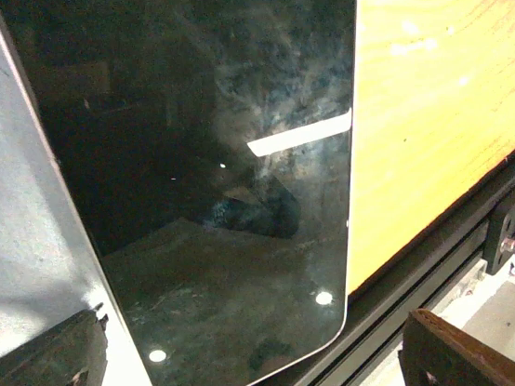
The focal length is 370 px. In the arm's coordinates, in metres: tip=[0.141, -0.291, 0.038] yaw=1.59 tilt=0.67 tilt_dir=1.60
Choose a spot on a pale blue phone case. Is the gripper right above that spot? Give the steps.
Pale blue phone case: pixel (9, 235)
Where the gripper would land: (223, 304)
Offset right in the picture ≈ -0.044 m
Offset up in the picture ≈ 0.031 m
Picture right, in the arm's axes = (cos(yaw), sin(yaw)) = (cos(1.59), sin(1.59)) = (-0.019, 1.000)
Picture up, in the arm's axes = (-sin(yaw), cos(yaw)) = (-1.000, -0.019)
Move = offset right × picture right + offset up × picture up = -0.044 × (-0.019, 1.000) + 0.031 × (-1.000, -0.019) = (-0.030, -0.045) m
Target = tip + move = (0.141, -0.291) + (-0.030, -0.045) = (0.111, -0.336) m
Length of the move = √((-0.030)² + (-0.045)²) = 0.054 m
Lined up (within 0.02 m)? 0.054 ≥ 0.02, so no
